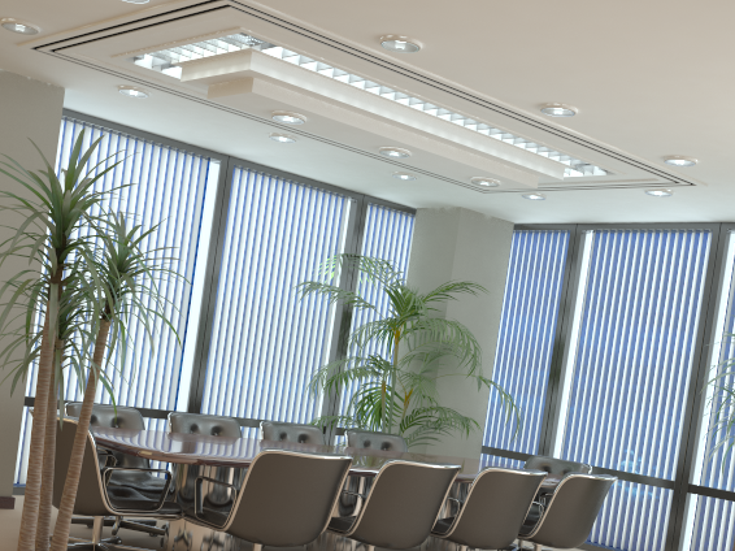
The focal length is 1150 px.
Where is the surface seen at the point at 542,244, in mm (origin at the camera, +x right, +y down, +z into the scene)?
(1744, -292, 11656)

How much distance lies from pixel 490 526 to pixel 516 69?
110 inches

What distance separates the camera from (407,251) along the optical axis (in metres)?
11.8

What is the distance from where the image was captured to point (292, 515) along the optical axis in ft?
20.0

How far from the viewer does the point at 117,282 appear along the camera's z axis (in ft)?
14.2

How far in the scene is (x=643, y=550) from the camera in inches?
401

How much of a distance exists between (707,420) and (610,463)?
102 cm

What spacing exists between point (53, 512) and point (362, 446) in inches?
101

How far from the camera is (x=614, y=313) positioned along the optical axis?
35.7 feet

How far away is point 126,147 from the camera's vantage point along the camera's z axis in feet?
31.4

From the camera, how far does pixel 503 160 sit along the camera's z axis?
27.1 feet

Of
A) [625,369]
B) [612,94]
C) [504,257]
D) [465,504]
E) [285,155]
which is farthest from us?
[504,257]

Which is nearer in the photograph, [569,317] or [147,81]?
[147,81]

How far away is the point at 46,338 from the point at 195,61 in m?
3.30

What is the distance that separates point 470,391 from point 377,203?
2.07m

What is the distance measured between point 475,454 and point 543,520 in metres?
3.73

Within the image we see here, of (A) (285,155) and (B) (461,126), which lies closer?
(B) (461,126)

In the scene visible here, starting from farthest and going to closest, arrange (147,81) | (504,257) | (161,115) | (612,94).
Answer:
(504,257) > (161,115) > (147,81) > (612,94)

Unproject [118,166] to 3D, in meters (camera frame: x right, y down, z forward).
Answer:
(-2.04, -0.88, 9.49)

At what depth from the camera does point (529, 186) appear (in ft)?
28.3

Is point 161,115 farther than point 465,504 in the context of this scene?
Yes

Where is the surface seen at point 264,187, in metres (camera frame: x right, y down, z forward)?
(-0.94, -0.78, 10.50)

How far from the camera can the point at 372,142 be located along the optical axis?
25.7 feet
